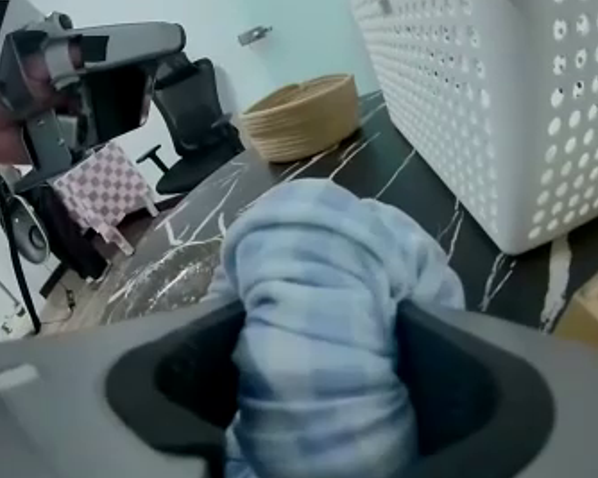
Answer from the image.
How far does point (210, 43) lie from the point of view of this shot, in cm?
about 147.5 cm
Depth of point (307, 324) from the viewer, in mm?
about 78 mm
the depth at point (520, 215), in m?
about 0.134 m
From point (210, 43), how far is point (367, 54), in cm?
about 109.0 cm
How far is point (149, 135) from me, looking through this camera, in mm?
about 1991 mm
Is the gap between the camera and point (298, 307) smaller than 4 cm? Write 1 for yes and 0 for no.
0
